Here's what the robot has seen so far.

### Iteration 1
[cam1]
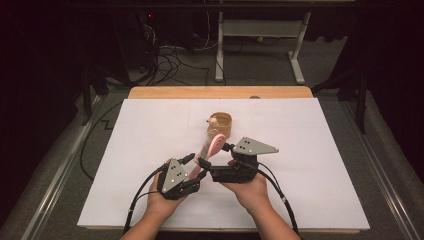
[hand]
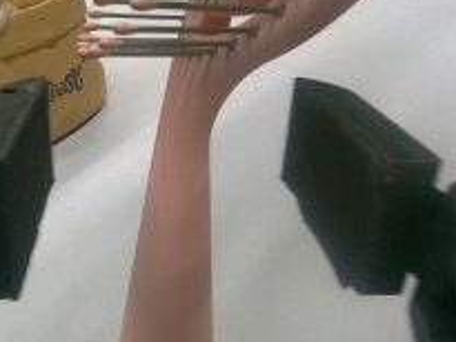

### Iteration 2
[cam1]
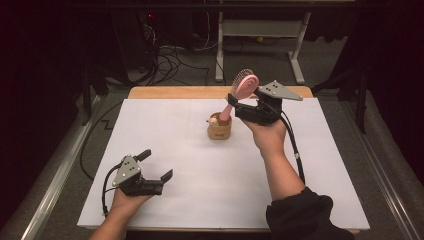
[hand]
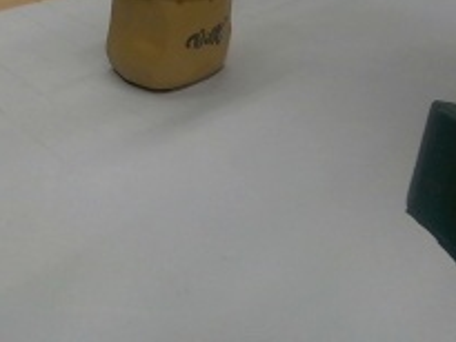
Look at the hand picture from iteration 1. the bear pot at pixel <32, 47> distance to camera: 21.7 centimetres
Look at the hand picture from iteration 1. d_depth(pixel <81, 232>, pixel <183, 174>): 11.4 centimetres
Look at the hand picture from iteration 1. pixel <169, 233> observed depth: 9.8 centimetres
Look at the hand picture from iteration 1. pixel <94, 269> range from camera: 19.5 centimetres
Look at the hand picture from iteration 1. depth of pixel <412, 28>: 33.0 centimetres
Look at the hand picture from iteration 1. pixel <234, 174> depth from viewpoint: 23.5 centimetres
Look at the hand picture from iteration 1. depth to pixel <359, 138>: 8.7 centimetres
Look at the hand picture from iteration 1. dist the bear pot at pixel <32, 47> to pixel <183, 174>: 15.9 centimetres
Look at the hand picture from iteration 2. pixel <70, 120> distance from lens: 26.4 centimetres
